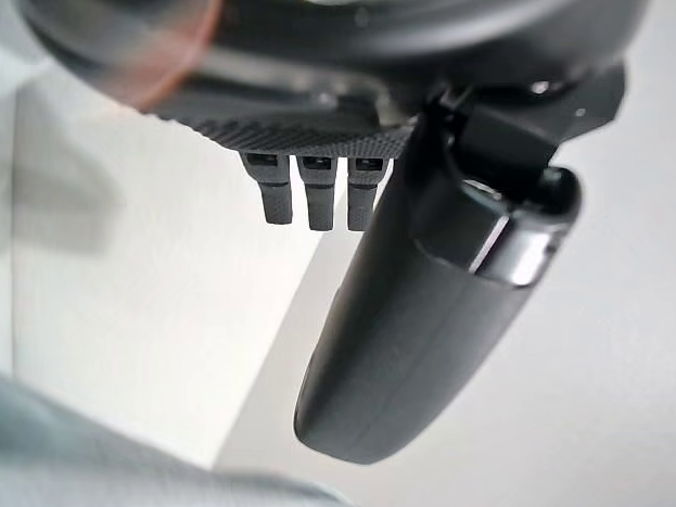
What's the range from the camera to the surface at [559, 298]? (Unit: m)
Around 0.478 m.

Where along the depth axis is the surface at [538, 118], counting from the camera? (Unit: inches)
Roughly 1.9 in.

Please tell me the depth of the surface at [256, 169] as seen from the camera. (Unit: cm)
Roughly 14.5 cm from the viewpoint.

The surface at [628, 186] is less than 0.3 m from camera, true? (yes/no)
no

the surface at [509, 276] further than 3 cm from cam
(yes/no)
yes

